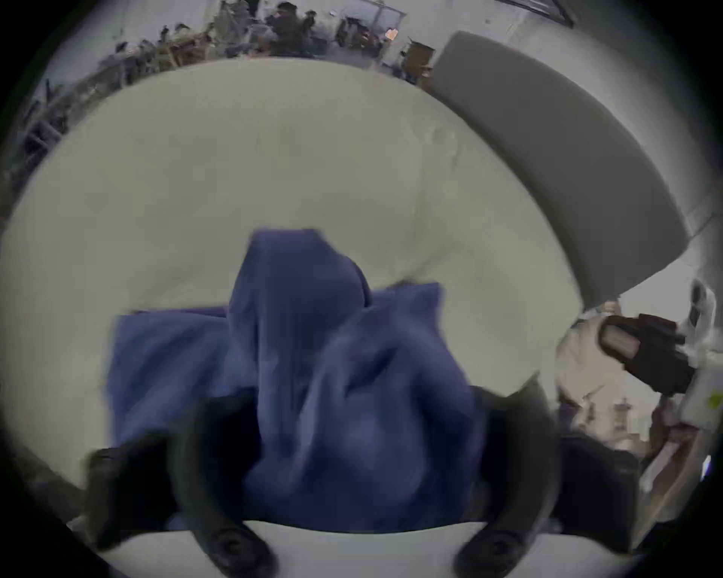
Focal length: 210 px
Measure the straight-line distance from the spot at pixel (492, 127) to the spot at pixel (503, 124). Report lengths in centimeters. 5.3 centimeters
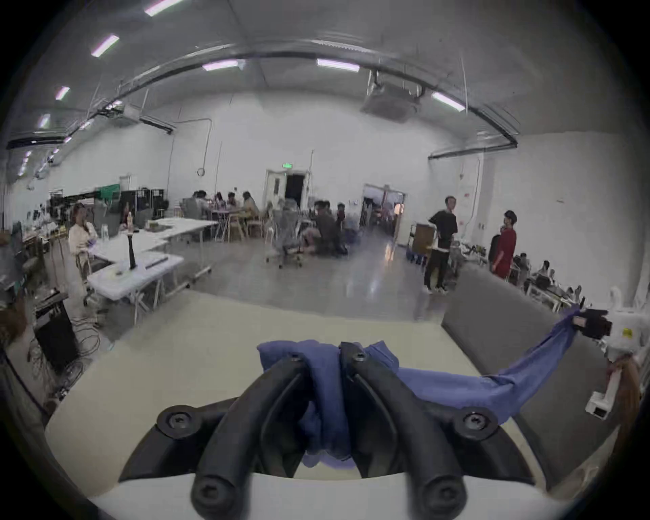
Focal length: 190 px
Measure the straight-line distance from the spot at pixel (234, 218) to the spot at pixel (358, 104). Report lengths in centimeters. 589.3 centimeters
